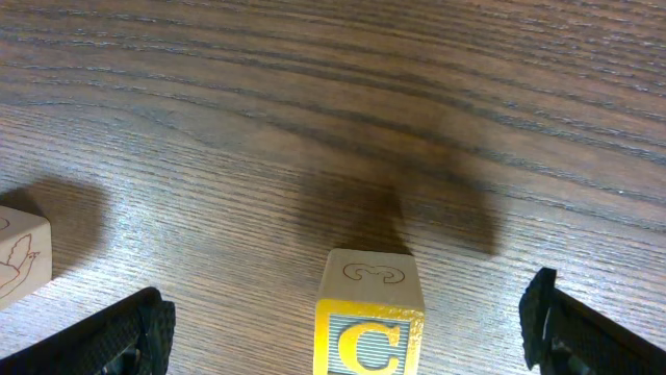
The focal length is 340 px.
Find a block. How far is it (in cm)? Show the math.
Pixel: (370, 307)
Endpoints: (315, 311), (423, 316)
Size in the image = √((423 − 315)² + (316 − 311)²) = 108 px
Actual size ≈ 2.9 cm
Depth = focal length × actual size / size in the image = 340 × 2.9 / 108 = 9.1 cm
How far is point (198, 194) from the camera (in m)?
0.121
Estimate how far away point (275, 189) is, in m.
0.116
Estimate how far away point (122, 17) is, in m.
0.106
